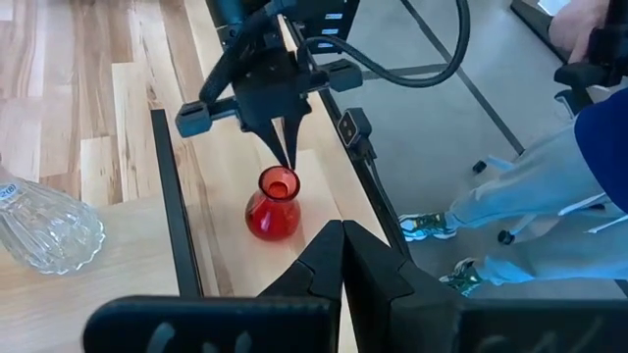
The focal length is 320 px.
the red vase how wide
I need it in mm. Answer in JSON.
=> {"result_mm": 61}
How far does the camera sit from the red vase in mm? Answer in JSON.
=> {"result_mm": 354}
